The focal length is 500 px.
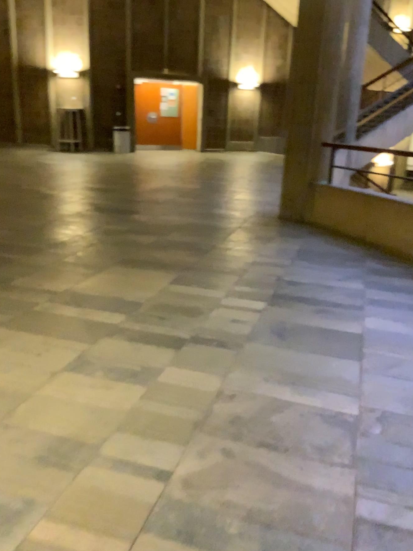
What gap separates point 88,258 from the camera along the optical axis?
13.5 ft

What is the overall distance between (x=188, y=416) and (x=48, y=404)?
591 mm

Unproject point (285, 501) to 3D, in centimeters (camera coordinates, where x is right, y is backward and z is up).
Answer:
(25, -162, -73)

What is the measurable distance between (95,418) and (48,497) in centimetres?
44

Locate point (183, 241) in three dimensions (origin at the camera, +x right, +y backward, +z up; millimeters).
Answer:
(-218, -4684, 315)

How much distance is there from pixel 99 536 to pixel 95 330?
4.80 feet

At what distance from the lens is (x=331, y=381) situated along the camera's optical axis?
2.36m

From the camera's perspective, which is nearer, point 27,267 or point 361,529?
point 361,529

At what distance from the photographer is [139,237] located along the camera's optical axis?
4.77 metres

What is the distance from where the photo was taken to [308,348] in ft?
8.80

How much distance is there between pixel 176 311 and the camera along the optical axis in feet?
10.2

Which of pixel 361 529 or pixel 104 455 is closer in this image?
pixel 361 529

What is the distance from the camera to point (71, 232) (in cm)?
484

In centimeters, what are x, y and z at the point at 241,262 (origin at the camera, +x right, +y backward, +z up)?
(29, -414, 10)

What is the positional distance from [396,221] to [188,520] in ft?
11.9

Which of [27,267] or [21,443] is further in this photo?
[27,267]

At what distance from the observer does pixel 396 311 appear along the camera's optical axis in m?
3.22

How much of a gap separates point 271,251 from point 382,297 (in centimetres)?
129

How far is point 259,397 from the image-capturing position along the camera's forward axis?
2.21 metres

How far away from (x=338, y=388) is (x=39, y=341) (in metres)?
1.55

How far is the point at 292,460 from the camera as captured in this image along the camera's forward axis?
5.97 feet

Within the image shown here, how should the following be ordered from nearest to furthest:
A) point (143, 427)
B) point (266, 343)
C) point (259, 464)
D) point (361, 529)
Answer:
point (361, 529) < point (259, 464) < point (143, 427) < point (266, 343)

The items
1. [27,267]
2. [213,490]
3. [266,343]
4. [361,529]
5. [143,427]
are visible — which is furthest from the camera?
[27,267]
